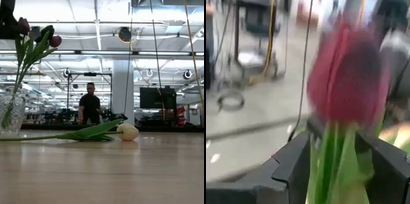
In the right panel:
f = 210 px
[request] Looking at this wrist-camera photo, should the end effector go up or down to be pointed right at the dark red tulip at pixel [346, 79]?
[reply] up
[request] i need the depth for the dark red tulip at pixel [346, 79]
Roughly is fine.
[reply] 4 inches
